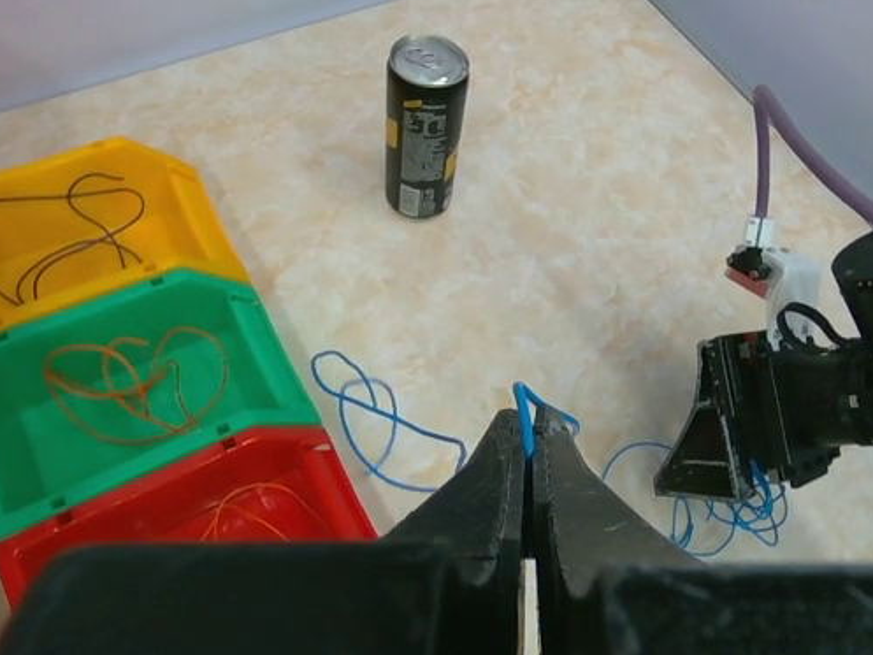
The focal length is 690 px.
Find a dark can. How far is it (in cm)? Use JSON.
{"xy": [425, 69], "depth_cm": 46.6}
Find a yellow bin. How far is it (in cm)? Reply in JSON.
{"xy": [64, 230], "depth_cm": 49.2}
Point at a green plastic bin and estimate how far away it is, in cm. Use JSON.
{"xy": [36, 464], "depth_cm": 43.6}
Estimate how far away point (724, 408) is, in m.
0.413
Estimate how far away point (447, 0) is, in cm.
72.3
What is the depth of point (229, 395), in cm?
48.1
